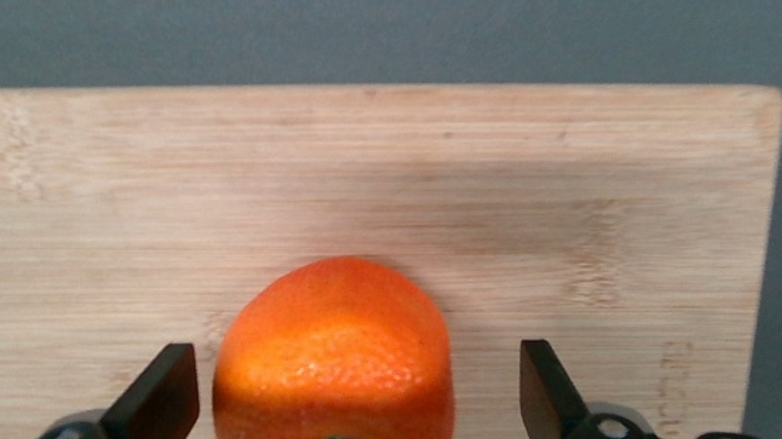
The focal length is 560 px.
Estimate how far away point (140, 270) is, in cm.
18.1
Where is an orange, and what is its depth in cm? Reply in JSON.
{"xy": [334, 381], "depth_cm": 12.9}
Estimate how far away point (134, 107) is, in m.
0.171
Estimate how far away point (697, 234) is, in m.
0.177
